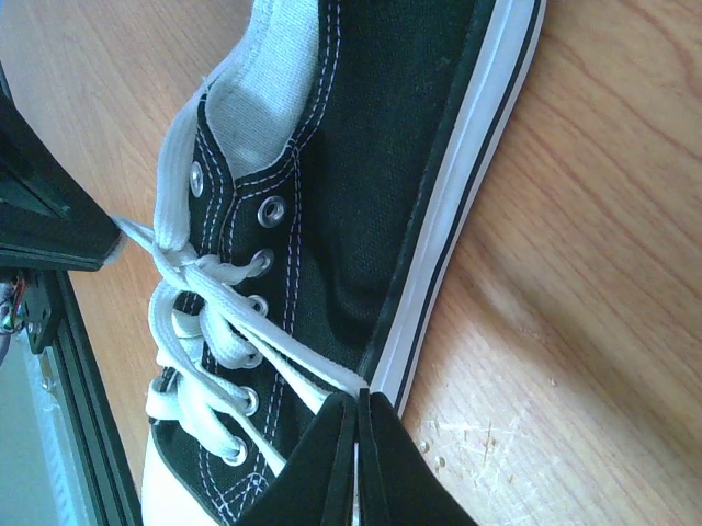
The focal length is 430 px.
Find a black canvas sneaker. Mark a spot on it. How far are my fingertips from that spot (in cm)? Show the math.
Where the fingertips would meet: pixel (356, 414), depth: about 9.5 cm
Black canvas sneaker: pixel (323, 163), depth: about 12.4 cm
Forward = object depth - fingertip depth = 12.4 - 9.5 = 2.9 cm
Right of the fingertips: about -0.9 cm
Down from the fingertips: about -6.2 cm
Distance = sqrt(forward^2 + right^2 + down^2) = sqrt(2.9^2 + (-0.9)^2 + (-6.2)^2) = 6.9 cm
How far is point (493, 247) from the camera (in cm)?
12.3
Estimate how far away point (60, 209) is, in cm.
14.6
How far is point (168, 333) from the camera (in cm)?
12.6
